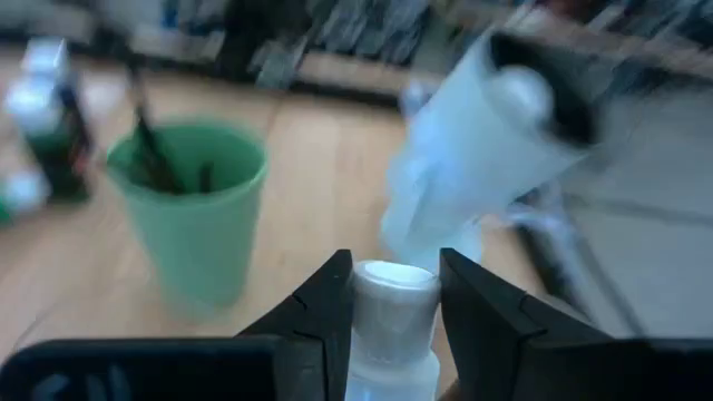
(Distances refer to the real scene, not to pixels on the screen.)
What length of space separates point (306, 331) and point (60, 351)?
0.033 meters

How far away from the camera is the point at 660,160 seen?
2625 mm

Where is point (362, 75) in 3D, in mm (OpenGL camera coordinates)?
(8, 228, -644)

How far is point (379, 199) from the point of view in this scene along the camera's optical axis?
40.9cm

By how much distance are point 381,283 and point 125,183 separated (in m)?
0.160

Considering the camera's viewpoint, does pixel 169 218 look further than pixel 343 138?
No

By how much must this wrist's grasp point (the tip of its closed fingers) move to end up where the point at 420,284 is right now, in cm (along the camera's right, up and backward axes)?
(0.7, -0.4, 0.9)

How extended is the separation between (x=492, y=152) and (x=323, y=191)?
0.216 m

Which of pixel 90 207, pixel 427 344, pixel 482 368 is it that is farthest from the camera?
pixel 90 207

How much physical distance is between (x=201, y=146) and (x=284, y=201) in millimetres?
146

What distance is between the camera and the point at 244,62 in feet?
1.730

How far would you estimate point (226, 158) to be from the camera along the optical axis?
0.814 feet

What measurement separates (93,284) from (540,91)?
0.357 metres

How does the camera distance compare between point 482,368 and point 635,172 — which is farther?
point 635,172

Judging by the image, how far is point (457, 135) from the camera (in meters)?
0.241

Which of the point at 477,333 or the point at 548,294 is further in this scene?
the point at 548,294

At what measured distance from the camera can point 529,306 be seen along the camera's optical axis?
0.225ft

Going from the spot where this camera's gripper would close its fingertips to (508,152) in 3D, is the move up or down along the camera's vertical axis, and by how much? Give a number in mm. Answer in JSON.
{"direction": "up", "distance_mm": 50}

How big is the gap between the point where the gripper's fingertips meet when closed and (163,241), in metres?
0.154

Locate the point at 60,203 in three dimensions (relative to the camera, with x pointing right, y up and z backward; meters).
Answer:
(-0.256, -0.001, -0.306)

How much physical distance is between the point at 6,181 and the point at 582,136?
48.2cm

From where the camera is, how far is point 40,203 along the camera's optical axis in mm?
296

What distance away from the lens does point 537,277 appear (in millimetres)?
356

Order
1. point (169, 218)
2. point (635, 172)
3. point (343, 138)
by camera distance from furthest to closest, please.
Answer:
point (635, 172) > point (343, 138) > point (169, 218)

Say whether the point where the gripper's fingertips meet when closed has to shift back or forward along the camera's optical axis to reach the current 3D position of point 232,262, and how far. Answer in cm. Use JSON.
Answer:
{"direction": "forward", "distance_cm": 12.1}

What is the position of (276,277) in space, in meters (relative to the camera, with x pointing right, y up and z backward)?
(-0.069, -0.064, -0.304)

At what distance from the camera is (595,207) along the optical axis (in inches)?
79.28
